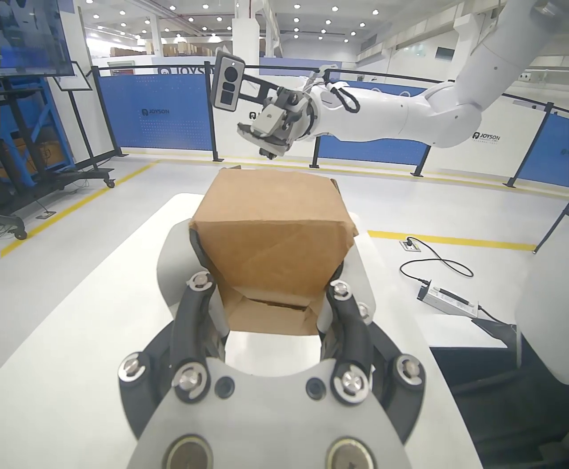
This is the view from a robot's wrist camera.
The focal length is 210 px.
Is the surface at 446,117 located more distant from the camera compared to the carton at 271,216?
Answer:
yes
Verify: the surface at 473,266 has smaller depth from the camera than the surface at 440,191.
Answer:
yes
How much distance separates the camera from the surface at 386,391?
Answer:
6.7 cm
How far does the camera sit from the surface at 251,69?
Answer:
248.1 cm
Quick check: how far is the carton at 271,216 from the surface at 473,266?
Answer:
189.8 cm
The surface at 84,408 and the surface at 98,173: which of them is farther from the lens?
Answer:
the surface at 98,173
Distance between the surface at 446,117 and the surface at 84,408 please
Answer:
66.0 cm
